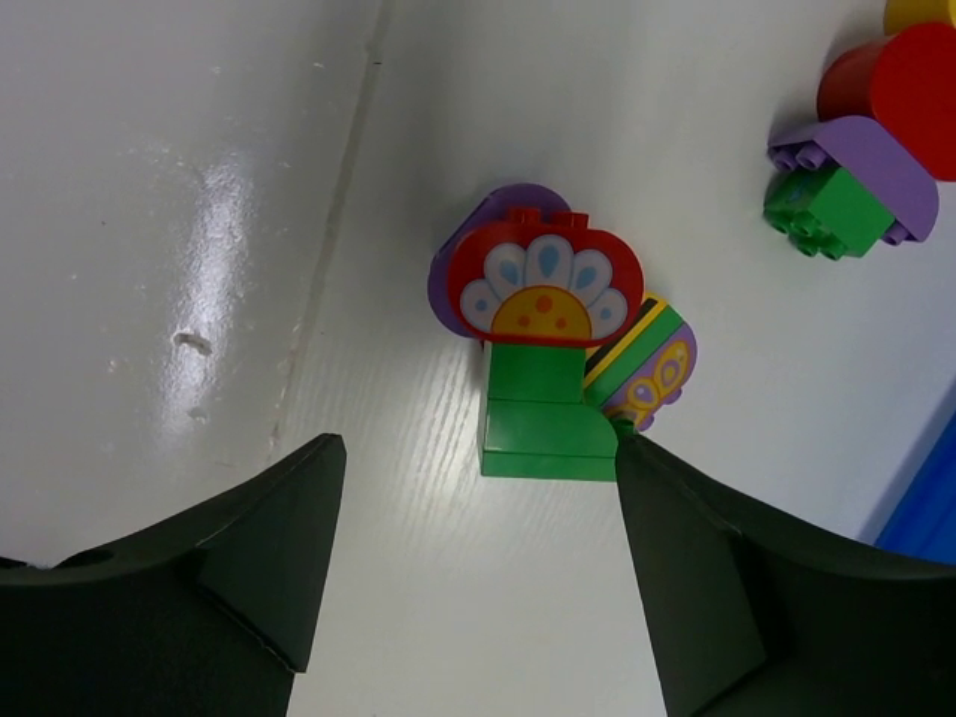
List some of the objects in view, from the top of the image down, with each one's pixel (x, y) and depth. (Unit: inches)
- red cylindrical toy block: [905, 82]; 8.1 in
- purple toy block: [861, 145]; 8.3 in
- purple toy block: [496, 206]; 8.3 in
- green toy block: [829, 212]; 8.6 in
- red flower toy block: [565, 283]; 7.3 in
- green toy block: [668, 321]; 8.9 in
- green toy block: [514, 372]; 7.6 in
- purple toy block: [659, 383]; 9.1 in
- green toy block: [520, 439]; 7.9 in

